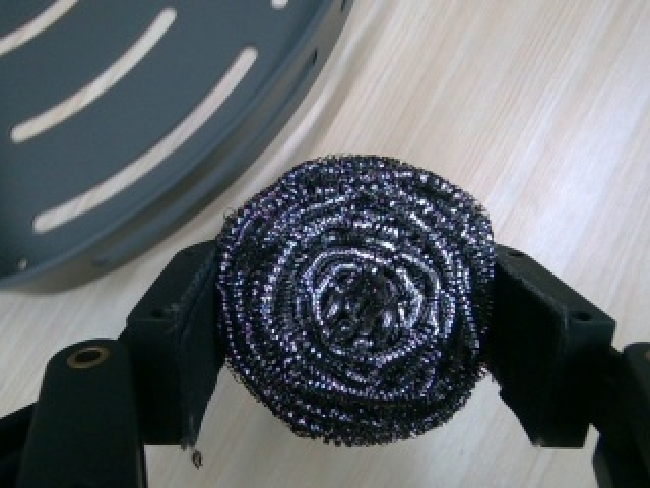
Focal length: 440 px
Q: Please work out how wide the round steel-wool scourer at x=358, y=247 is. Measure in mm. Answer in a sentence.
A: The width of the round steel-wool scourer at x=358, y=247 is 52 millimetres.
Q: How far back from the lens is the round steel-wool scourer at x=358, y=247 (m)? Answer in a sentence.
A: Seen from the camera, the round steel-wool scourer at x=358, y=247 lies at a depth of 0.083 metres.
